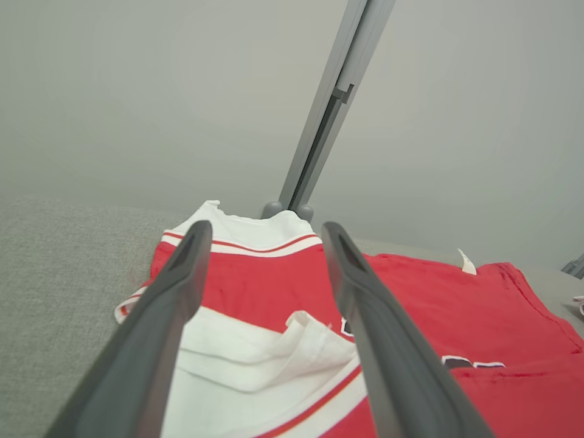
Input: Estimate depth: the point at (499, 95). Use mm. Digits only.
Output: 607
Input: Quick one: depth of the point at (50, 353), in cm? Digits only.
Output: 15.3
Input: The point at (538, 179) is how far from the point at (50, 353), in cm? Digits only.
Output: 99.1
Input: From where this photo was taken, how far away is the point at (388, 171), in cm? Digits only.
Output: 65.9
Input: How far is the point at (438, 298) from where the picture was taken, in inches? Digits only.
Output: 11.8
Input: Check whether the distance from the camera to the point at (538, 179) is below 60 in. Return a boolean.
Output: True
